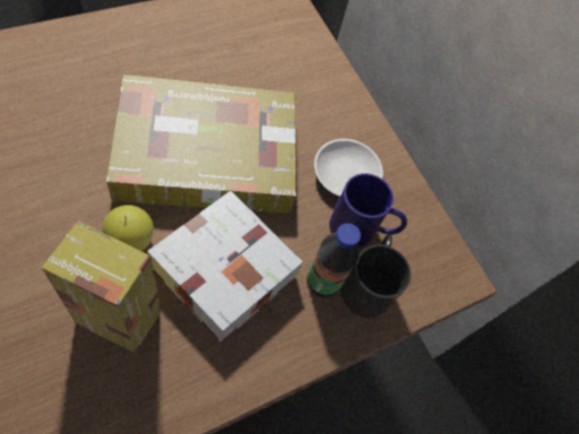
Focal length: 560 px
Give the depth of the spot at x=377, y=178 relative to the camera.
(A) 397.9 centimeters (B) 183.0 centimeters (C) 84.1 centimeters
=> C
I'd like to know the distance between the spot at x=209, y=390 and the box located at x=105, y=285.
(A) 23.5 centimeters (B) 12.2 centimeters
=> A
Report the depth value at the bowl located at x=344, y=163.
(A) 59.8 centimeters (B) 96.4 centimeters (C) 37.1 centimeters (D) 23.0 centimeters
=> B
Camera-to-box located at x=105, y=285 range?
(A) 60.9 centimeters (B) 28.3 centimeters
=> A
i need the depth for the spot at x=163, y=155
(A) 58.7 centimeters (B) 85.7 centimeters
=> B
